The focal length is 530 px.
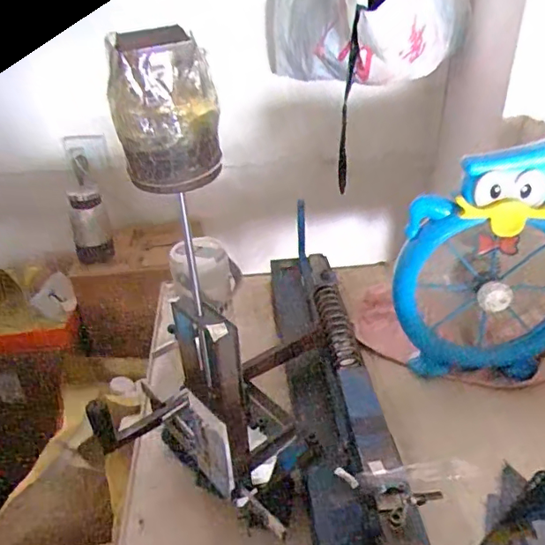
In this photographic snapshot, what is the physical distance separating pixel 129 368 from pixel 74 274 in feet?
0.872

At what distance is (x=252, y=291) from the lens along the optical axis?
0.861m

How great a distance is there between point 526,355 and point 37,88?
0.954 meters

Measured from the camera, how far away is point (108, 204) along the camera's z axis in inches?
47.99

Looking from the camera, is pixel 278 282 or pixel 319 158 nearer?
pixel 278 282

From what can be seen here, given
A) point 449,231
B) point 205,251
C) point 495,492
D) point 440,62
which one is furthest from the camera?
point 440,62

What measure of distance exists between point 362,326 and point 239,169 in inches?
19.72

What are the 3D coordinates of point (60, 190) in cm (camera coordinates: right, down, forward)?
(-46.6, -17.9, 115.9)

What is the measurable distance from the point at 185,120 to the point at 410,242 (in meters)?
0.424

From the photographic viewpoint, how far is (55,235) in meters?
1.228

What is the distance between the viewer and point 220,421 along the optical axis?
45.2cm

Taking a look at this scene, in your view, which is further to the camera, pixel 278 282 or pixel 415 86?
pixel 415 86

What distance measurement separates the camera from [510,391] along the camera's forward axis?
68.8 cm

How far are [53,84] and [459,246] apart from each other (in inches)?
29.65

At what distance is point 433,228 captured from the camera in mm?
642

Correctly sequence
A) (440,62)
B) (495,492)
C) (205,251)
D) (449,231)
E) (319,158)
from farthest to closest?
(319,158) > (440,62) > (205,251) > (449,231) > (495,492)

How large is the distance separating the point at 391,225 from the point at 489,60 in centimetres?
45.4

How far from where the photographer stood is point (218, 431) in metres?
0.458

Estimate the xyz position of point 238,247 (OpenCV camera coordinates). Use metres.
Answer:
(-0.093, -0.069, 1.443)

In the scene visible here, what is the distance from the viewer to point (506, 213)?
59.9 cm

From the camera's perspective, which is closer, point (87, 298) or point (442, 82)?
point (442, 82)

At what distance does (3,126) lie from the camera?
1.197 m

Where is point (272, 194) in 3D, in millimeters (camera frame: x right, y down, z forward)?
(-1, -188, 1269)
